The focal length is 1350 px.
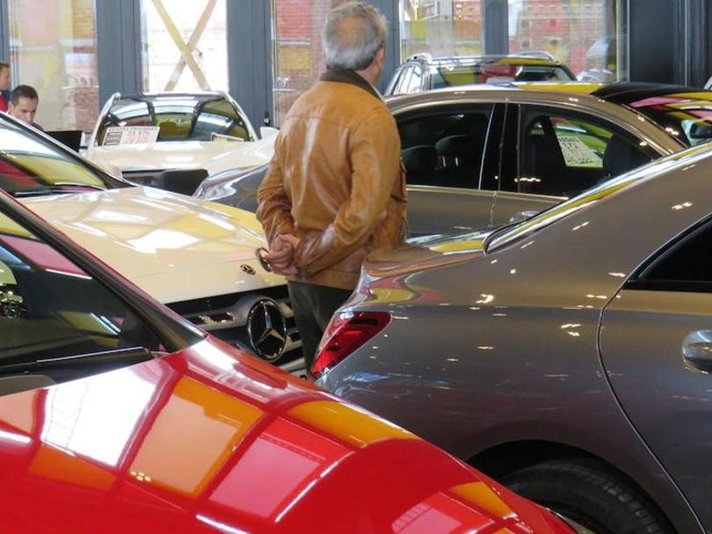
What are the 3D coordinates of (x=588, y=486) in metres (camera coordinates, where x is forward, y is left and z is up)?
(3.25, -0.56, -0.53)

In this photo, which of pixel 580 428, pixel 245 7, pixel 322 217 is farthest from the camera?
pixel 245 7

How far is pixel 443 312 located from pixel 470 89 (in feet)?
11.3

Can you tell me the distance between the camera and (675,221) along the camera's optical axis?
130 inches

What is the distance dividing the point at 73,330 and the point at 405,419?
1.10m

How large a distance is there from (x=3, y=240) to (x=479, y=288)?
1229mm

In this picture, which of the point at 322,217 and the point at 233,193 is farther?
the point at 233,193

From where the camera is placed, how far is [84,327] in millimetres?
2791

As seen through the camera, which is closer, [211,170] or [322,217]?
[322,217]

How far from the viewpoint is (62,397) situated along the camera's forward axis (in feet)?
7.50

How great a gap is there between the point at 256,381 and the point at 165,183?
4.54 meters

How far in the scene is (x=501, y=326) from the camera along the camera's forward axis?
3.40m

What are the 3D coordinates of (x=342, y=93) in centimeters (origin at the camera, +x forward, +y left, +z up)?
(467, 5, 60)

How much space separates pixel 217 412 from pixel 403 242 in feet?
8.44

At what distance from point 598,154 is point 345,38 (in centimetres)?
201

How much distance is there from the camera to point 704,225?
3.26 m

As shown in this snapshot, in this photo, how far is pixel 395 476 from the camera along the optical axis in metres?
2.27

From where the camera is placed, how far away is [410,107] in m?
6.89

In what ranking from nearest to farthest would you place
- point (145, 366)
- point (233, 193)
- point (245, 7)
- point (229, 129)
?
1. point (145, 366)
2. point (233, 193)
3. point (229, 129)
4. point (245, 7)

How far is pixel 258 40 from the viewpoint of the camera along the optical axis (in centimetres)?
2057

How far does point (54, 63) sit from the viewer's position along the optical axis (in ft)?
66.3

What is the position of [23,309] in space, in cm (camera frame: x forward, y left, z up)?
(283, 70, -9)
